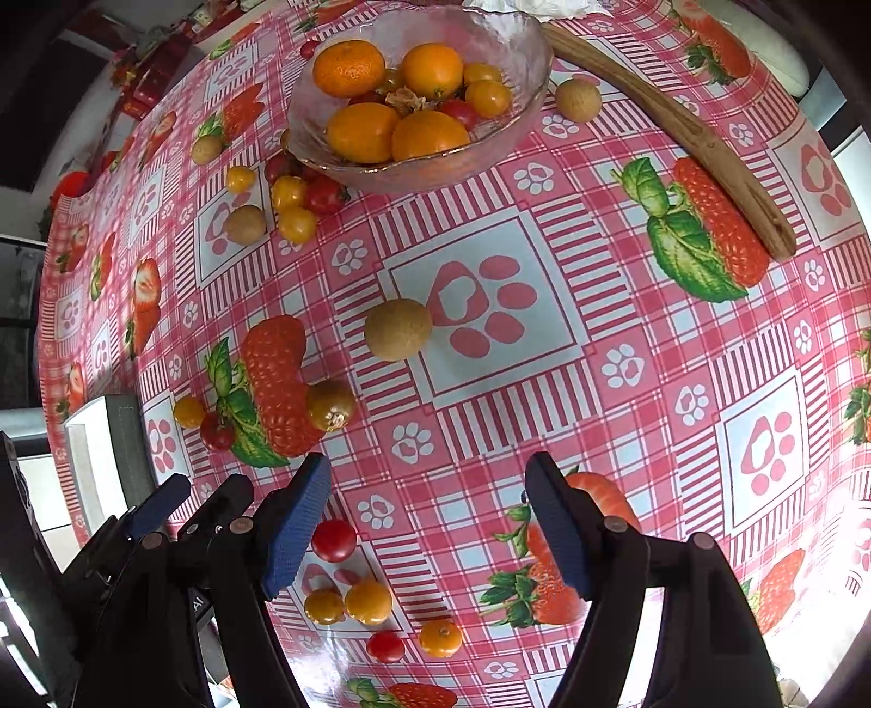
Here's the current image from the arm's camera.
[INFO] grip width for the round brown fruit @ (397, 328) (cm): 2.8
[INFO] the round brown fruit @ (397, 328) z-depth (cm): 12.7
[INFO] the red tomato @ (333, 542) depth estimate (cm): 14.1
[INFO] lens-to-orange-yellow round fruit @ (358, 128) distance (cm): 12.1
